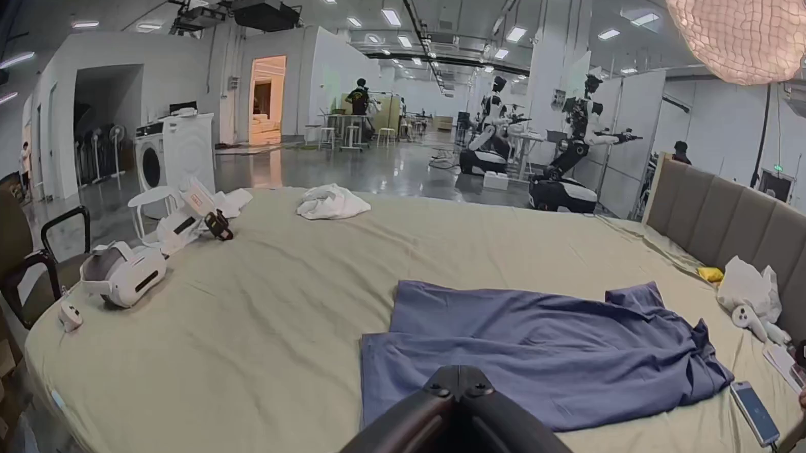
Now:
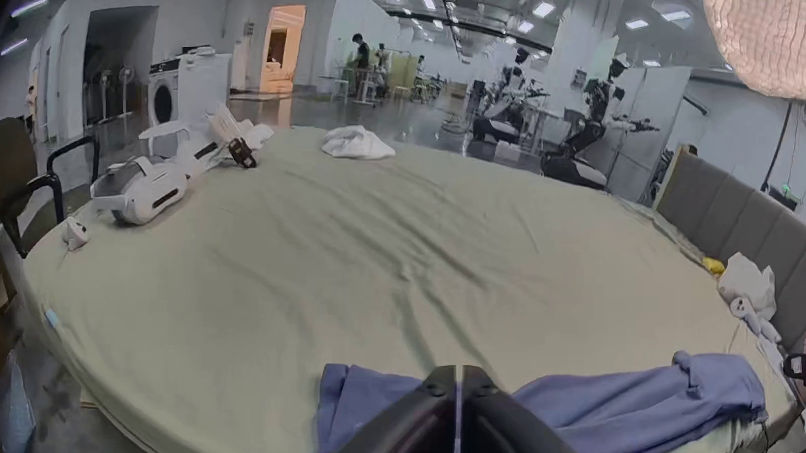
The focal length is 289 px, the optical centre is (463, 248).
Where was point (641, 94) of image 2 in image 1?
[620, 104]
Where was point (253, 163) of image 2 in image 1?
[229, 235]
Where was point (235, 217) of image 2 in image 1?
[209, 297]
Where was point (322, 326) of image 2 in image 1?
[285, 410]
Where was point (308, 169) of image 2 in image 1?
[282, 237]
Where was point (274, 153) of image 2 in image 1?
[250, 221]
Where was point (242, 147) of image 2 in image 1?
[217, 219]
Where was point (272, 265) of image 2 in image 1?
[242, 349]
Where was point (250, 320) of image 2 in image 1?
[222, 406]
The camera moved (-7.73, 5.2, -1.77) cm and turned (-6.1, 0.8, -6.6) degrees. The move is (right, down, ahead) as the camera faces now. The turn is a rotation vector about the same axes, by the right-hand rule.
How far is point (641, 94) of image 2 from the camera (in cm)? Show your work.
Same point in image 1: (620, 104)
Lens distortion: too large to triangulate
Depth by eye ≈ 287.5 cm
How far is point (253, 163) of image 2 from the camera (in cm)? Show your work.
Same point in image 1: (229, 235)
Lens distortion: too large to triangulate
Depth by eye ≈ 62.5 cm
